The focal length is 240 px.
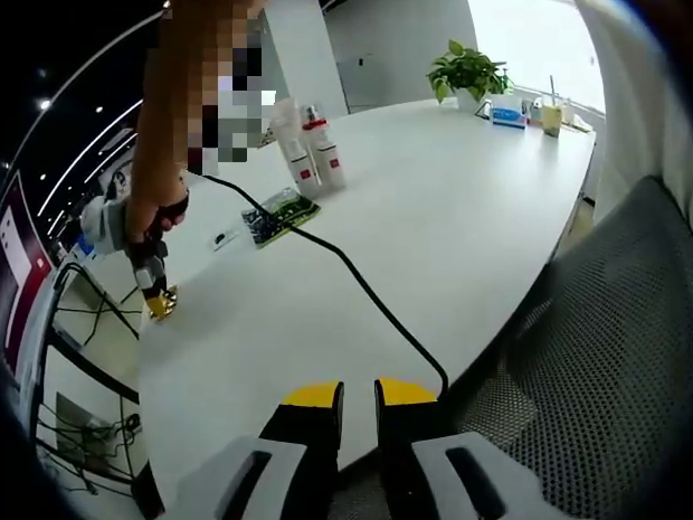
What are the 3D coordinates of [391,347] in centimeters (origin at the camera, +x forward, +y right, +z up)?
(17.7, 3.6, -7.0)

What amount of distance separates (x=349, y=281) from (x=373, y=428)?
5.70 inches

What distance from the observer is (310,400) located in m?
0.09

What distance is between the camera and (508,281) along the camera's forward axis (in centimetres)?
19.2

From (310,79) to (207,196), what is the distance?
2403 mm

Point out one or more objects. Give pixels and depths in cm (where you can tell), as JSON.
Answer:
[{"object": "flat green packet", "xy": [279, 214], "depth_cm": 38.4}, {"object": "potted plant", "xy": [467, 74]}, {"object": "black cable", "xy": [371, 293]}]

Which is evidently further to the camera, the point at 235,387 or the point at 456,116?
the point at 456,116

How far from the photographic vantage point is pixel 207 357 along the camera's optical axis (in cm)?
20.3

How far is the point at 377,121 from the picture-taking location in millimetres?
841

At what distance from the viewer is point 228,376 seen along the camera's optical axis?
18.3 cm

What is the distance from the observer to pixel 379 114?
97.6cm

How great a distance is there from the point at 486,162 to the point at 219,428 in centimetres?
58.0

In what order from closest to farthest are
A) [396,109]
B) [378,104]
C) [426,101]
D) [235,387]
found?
1. [235,387]
2. [396,109]
3. [426,101]
4. [378,104]

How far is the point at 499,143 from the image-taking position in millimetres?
473

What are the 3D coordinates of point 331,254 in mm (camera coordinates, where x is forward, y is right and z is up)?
(278, -18, 7)

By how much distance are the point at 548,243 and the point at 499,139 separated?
0.47m

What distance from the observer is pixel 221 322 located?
0.24 m

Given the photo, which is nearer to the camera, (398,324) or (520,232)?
(398,324)
